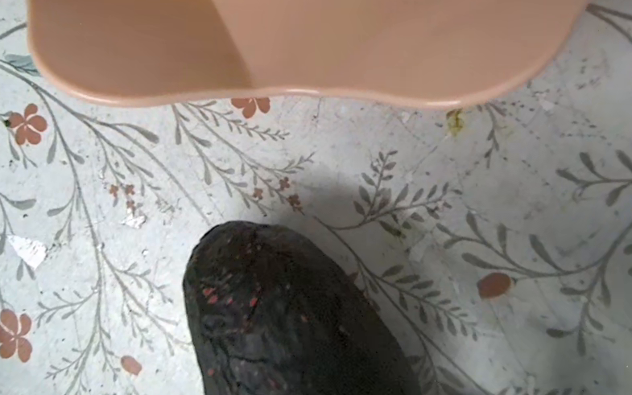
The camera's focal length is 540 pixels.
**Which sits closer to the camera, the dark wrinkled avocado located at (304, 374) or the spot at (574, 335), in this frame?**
The dark wrinkled avocado located at (304, 374)

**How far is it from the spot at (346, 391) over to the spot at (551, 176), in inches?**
About 3.6in

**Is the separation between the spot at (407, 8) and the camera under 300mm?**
Yes

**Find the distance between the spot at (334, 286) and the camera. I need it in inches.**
About 6.0in

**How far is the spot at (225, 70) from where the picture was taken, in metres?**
About 0.133m

